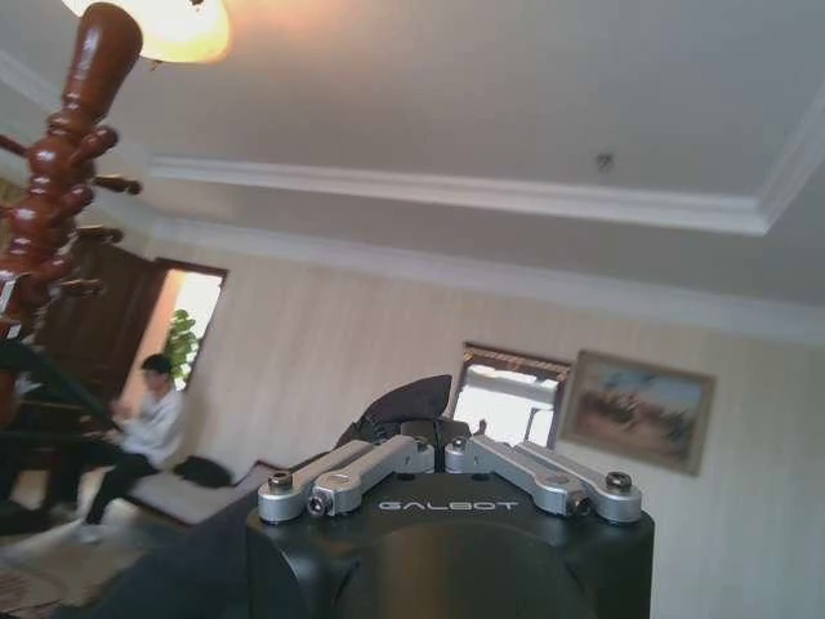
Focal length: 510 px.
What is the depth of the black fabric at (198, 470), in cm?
386.7
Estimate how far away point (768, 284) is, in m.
2.826
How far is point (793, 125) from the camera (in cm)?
179.4
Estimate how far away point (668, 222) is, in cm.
244.4
